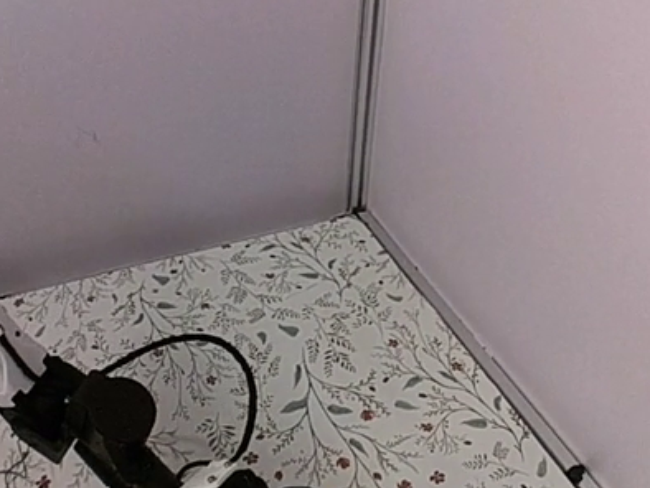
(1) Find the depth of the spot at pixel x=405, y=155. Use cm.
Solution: 86.2 cm
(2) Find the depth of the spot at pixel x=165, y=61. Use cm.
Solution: 76.9 cm
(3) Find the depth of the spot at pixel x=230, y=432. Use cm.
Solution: 63.5 cm
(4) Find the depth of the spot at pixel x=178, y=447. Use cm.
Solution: 61.5 cm
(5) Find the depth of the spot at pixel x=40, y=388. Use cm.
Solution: 45.2 cm
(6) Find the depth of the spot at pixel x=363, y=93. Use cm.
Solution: 91.1 cm
